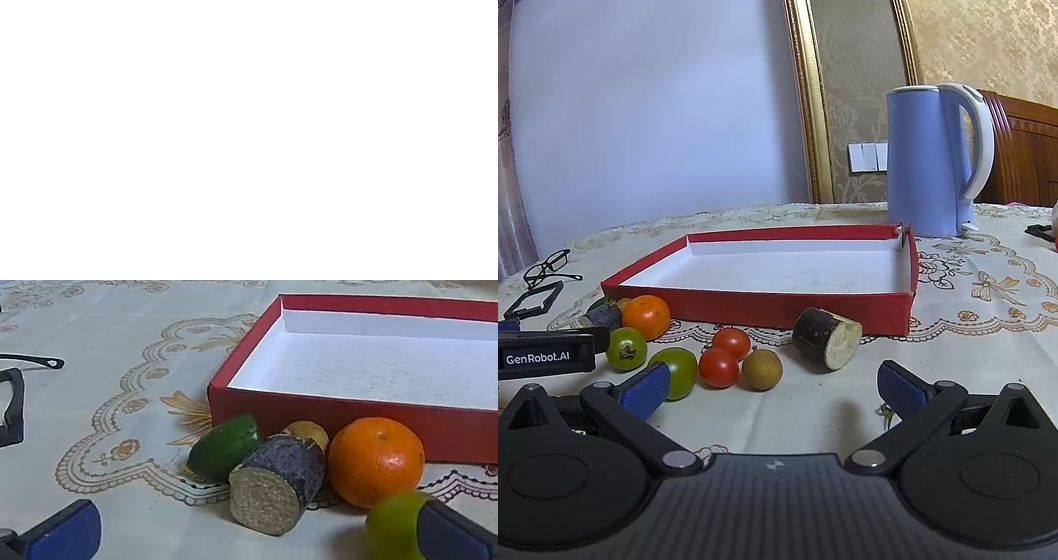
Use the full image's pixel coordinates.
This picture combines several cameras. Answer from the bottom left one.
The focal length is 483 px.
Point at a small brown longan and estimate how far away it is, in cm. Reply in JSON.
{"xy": [306, 433], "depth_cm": 22.3}
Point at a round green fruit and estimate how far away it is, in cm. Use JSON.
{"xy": [391, 536], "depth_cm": 16.5}
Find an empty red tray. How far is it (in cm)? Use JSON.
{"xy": [467, 433], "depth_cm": 22.4}
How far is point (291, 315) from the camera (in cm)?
41.5
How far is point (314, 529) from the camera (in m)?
0.203
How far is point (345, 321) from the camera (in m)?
0.404
